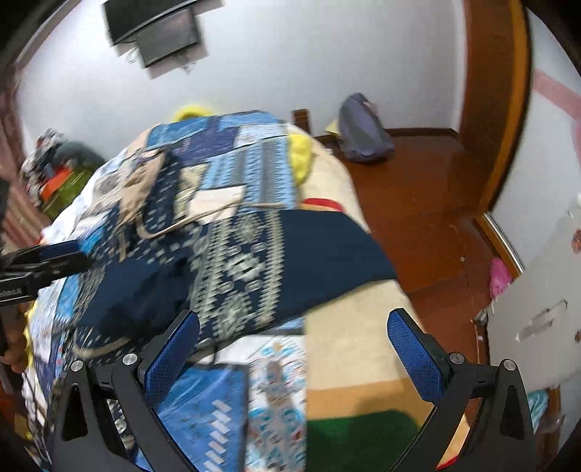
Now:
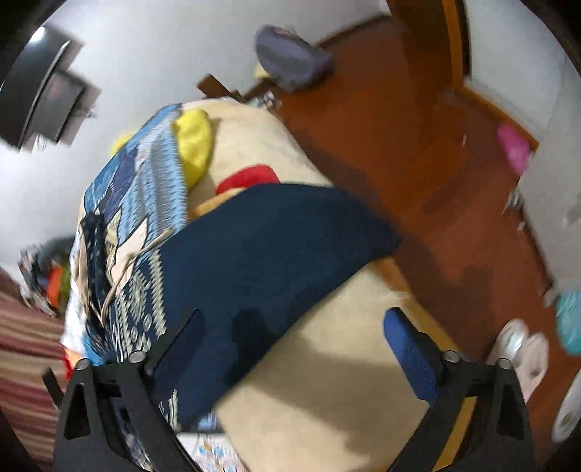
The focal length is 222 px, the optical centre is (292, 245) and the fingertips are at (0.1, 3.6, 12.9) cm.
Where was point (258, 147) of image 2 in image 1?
[339, 190]
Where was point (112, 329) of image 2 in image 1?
[197, 239]
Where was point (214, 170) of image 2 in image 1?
[306, 187]
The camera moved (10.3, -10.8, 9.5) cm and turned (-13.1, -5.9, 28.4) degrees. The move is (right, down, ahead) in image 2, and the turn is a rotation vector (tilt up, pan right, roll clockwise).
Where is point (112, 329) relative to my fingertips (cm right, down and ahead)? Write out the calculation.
Same point in image 1: (197, 239)
Lens distortion: too large to triangulate
Depth: about 17.2 cm
Right of the camera: about -20.0 cm
Down from the camera: about 9.4 cm
From the fingertips = (right, down, depth) - fingertips = (-20.0, 9.4, 17.2) - (0.1, 3.6, 12.9) = (-20.1, 5.8, 4.3) cm
Would the fingertips close on that exact spot? no
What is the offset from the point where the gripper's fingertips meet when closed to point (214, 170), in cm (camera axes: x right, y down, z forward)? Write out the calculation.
Same point in image 1: (306, 187)
Lens distortion: too large to triangulate
Depth: about 29.9 cm
Right of the camera: about -11.4 cm
Down from the camera: about -10.9 cm
From the fingertips = (right, down, depth) - fingertips = (-11.4, -10.9, 29.9) - (0.1, 3.6, 12.9) = (-11.5, -14.5, 17.0) cm
Would the fingertips close on that exact spot? no
